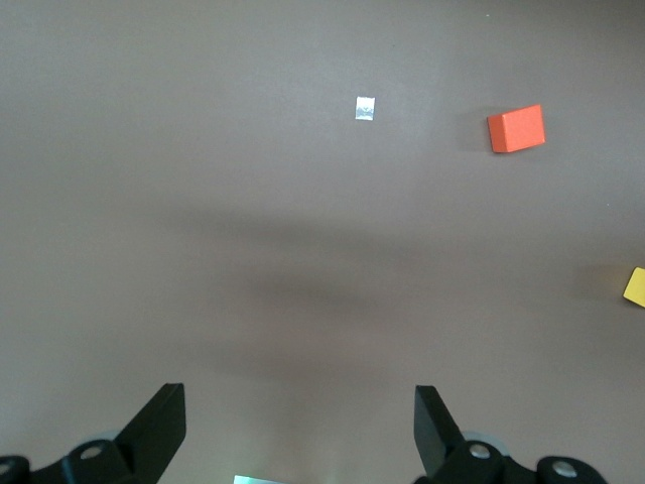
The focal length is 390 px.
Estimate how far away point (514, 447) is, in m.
0.659
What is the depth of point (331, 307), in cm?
60.2
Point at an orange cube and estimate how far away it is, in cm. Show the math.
Location: (516, 130)
Endpoints: (512, 110), (522, 148)
Apparent size = sqrt((522 - 512)^2 + (148 - 110)^2) = 39 px
Actual size: about 4.9 cm
Distance from the camera = focal length * actual size / apparent size = 390 * 4.9 / 39 = 49.0 cm
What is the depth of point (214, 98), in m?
0.531
